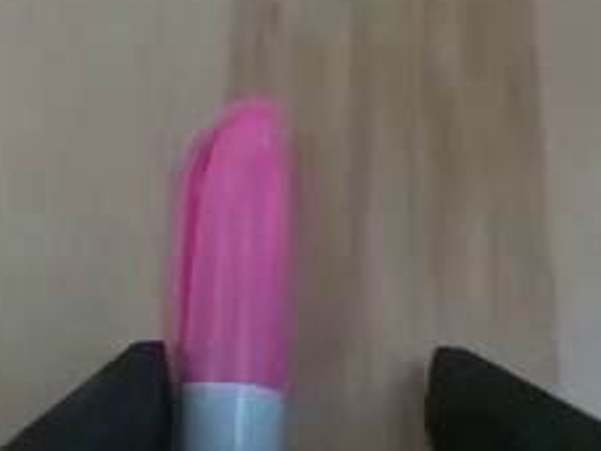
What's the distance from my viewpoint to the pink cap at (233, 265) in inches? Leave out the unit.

4.0

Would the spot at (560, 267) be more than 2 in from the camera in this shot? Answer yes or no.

yes

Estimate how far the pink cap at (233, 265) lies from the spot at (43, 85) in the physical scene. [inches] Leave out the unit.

1.5

